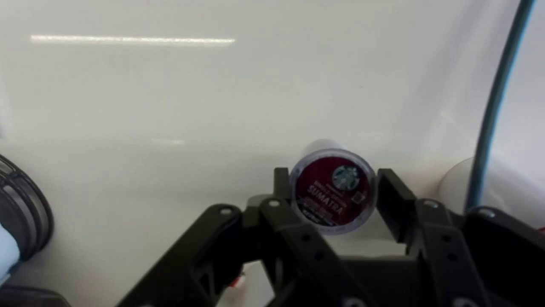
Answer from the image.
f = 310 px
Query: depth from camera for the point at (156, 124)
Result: 0.301 m
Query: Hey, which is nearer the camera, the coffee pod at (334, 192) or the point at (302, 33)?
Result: the coffee pod at (334, 192)
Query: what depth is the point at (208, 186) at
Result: 0.332 m
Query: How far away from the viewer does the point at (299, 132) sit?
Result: 0.296 m
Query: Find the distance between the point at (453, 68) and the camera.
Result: 0.260 m
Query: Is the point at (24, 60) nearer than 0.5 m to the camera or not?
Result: yes
